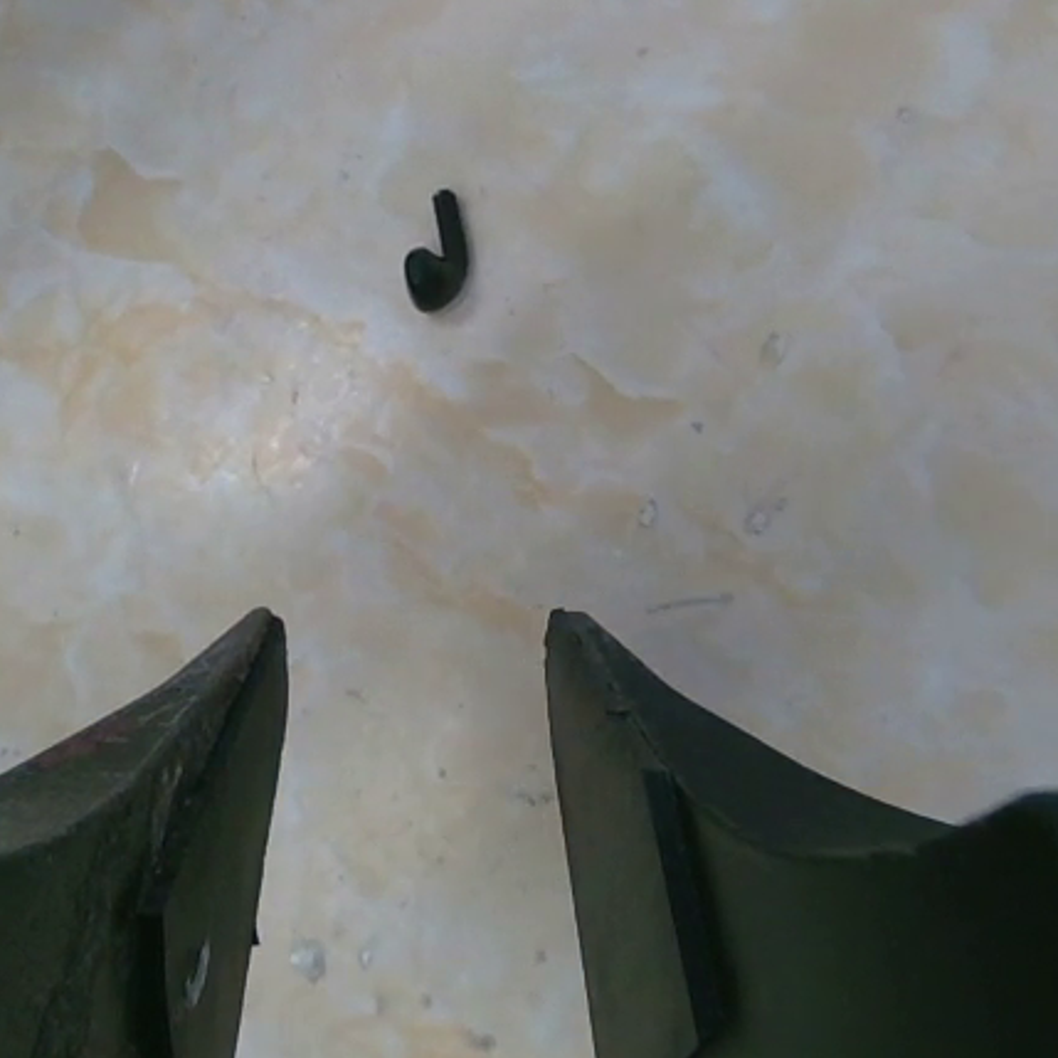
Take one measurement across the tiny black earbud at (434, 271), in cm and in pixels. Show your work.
Physical size ≈ 2.6 cm
Opposite edges: (418, 307), (461, 215)
Size in pixels = √((461 − 418)² + (307 − 215)²) = 102 px
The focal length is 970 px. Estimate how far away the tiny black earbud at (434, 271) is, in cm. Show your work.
Depth = focal length × physical size ÷ size in pixels = 970 × 2.6 ÷ 102 = 24.7 cm
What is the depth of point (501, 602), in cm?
22.5
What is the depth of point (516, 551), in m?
0.23
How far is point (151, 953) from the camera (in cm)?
7.6
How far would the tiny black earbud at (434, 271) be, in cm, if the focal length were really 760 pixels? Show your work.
Depth = focal length × physical size ÷ size in pixels = 760 × 2.6 ÷ 102 = 19.4 cm
